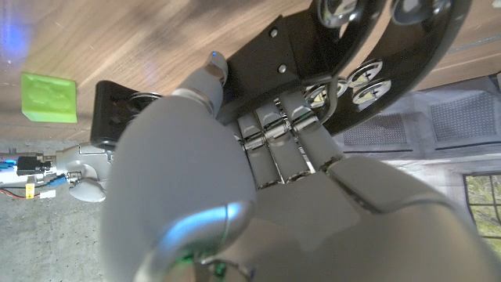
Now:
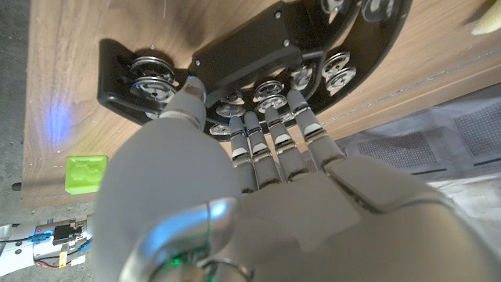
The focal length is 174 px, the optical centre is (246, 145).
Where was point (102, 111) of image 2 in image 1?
[70, 10]
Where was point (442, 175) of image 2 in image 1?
[408, 155]
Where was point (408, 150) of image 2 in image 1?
[385, 129]
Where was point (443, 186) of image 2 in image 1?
[406, 164]
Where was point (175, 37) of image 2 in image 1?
out of view
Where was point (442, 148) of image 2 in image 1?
[414, 131]
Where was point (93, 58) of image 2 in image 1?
out of view
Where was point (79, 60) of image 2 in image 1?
out of view
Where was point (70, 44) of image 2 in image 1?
out of view
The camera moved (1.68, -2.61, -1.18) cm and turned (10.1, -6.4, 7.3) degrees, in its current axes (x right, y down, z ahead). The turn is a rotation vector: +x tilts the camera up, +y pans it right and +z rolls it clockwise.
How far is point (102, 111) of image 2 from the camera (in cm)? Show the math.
Match in image 1: (70, 10)
Lens distortion: small, but non-square pixels can throw off triangulation
Depth by eye ≈ 21.0 cm
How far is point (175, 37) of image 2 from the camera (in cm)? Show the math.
Match in image 1: out of view, so can't triangulate
Depth by eye ≈ 14.1 cm
